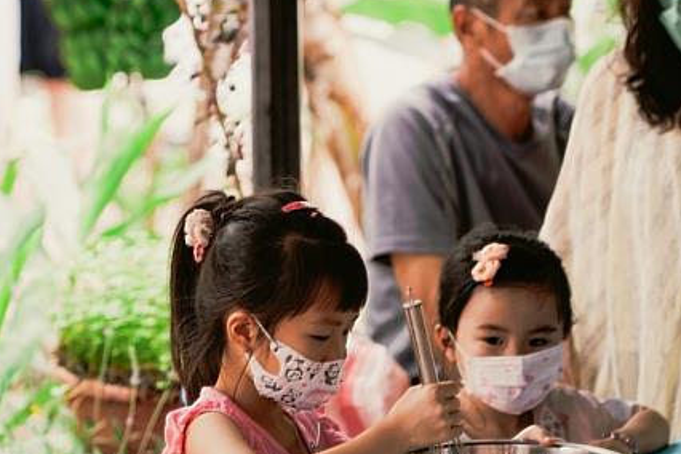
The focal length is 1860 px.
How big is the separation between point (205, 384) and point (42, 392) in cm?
146

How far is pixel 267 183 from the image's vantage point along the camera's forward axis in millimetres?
3427

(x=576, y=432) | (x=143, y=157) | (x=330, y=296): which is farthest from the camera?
(x=143, y=157)

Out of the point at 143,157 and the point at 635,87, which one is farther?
the point at 143,157

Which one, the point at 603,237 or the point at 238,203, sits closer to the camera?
the point at 238,203

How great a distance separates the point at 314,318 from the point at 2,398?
56.1 inches

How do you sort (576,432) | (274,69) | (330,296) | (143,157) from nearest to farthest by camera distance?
(330,296) → (576,432) → (274,69) → (143,157)

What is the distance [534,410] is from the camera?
274 centimetres

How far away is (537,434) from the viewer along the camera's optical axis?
7.31 ft

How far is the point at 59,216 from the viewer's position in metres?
3.78

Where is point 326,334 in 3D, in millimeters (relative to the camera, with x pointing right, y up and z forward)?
(-16, -129, 2233)

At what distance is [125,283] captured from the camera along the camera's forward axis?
3835 millimetres

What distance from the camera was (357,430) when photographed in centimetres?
346

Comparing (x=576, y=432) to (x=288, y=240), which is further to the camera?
(x=576, y=432)

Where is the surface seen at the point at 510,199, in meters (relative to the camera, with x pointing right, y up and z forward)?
(0.33, 0.05, 3.60)

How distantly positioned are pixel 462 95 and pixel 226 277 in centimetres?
142

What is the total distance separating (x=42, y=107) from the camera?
3947 mm

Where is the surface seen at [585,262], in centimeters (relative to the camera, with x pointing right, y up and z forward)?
(41, -6, 313)

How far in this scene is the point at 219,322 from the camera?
2285mm

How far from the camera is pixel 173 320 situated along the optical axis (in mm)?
2386

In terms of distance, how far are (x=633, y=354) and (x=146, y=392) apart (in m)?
1.15

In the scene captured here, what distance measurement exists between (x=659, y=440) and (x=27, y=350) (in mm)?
1340

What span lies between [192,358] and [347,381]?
3.73 feet
